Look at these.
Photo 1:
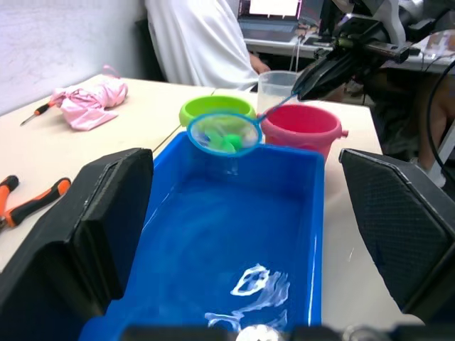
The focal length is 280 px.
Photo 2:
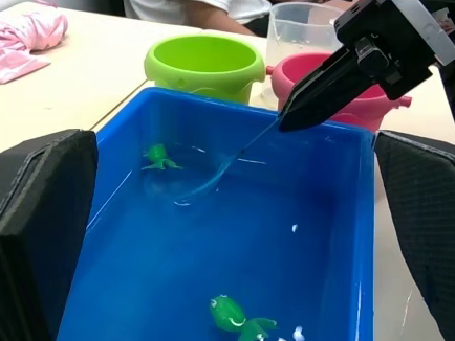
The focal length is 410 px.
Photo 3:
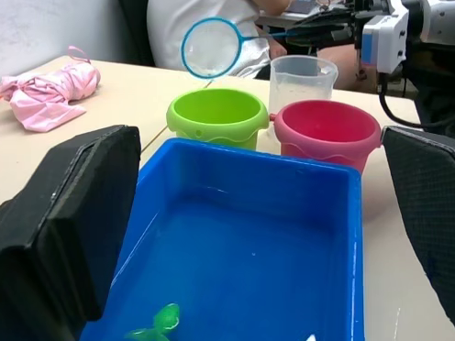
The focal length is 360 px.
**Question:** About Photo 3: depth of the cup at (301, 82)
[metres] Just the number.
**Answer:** 0.451

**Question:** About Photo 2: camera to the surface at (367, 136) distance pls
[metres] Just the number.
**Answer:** 0.283

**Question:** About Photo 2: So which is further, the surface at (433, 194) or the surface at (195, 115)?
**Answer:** surface at (195, 115)

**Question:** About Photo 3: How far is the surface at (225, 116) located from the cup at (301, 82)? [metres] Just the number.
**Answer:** 0.106

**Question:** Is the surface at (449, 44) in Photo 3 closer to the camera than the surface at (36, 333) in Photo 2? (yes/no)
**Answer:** No

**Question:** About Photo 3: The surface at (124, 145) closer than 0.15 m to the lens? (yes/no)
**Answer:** Yes

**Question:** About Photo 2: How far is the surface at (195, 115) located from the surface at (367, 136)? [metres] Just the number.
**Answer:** 0.135

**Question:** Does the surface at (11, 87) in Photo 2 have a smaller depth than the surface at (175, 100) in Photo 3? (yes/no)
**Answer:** No

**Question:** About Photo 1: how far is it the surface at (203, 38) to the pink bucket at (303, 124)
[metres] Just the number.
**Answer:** 0.660

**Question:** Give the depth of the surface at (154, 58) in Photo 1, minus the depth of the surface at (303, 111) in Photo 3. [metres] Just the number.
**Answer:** 0.651

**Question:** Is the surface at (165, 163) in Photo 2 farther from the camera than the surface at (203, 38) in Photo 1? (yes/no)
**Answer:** No

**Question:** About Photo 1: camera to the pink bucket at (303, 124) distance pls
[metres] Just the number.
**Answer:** 0.402

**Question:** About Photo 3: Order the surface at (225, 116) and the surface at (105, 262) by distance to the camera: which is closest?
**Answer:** surface at (105, 262)

